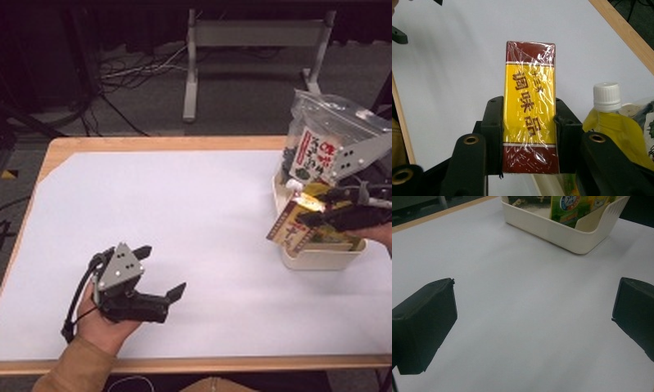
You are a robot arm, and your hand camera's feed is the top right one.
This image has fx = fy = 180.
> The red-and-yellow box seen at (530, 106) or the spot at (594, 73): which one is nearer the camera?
red-and-yellow box seen at (530, 106)
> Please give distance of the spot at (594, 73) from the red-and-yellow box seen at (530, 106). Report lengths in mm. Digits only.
345
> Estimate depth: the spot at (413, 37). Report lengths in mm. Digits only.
374
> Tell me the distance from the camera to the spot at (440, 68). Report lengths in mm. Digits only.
354
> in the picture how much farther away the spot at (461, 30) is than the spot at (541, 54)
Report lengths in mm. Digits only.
301
